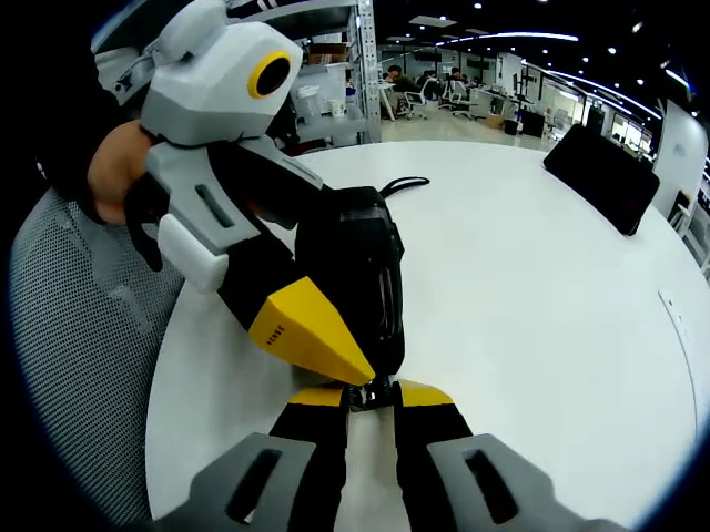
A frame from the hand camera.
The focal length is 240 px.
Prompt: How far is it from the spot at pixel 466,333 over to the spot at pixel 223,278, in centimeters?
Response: 13.9 centimeters

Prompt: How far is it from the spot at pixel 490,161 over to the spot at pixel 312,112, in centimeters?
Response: 81.6 centimeters

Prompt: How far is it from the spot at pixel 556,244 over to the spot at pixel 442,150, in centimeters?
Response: 27.0 centimeters

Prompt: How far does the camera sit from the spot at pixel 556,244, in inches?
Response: 7.4 inches

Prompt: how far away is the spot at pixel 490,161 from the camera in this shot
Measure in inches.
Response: 13.2 inches

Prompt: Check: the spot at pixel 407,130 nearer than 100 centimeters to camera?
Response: nope

